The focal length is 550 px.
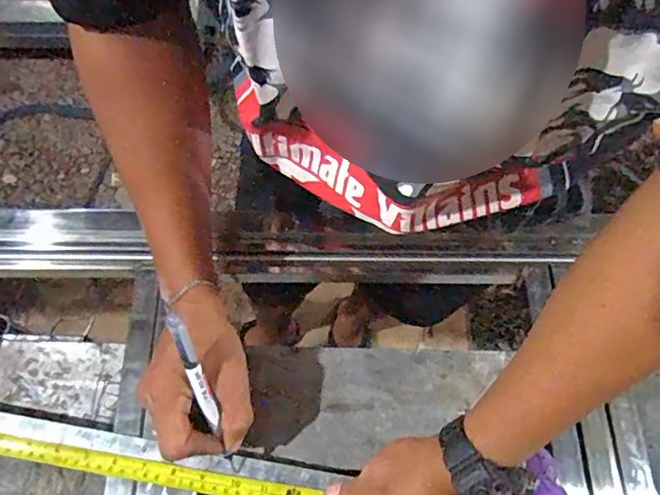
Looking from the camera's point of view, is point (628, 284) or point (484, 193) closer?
point (628, 284)

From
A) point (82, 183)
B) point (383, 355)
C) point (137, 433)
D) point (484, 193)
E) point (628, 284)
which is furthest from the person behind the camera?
point (82, 183)

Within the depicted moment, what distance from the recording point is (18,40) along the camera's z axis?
1.661 meters

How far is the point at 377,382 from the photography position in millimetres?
534

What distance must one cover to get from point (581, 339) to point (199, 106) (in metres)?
0.316

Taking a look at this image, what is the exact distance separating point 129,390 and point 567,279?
1.240 ft

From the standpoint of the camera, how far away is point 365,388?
20.96 inches

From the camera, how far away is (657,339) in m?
0.327

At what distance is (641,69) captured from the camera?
0.890 ft

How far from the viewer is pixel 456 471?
0.391 metres

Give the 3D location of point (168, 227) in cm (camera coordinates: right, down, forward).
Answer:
(-12.5, -1.6, 42.6)

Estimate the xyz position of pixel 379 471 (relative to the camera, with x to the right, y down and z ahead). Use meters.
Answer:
(0.038, 0.172, 0.426)

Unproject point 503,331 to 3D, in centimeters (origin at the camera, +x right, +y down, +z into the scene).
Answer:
(17.0, 8.3, 54.2)

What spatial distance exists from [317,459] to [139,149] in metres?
0.310

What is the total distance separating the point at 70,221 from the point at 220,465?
11.39 inches

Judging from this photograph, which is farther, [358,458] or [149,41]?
[358,458]

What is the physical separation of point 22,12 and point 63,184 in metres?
0.469

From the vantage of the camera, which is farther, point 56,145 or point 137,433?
point 56,145

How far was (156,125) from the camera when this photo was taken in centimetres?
40.2

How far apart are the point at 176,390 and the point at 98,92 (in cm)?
22.2

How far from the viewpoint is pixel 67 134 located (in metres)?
1.562

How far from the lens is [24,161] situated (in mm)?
1521

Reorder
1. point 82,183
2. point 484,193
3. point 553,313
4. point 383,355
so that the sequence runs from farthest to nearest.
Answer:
1. point 82,183
2. point 383,355
3. point 484,193
4. point 553,313
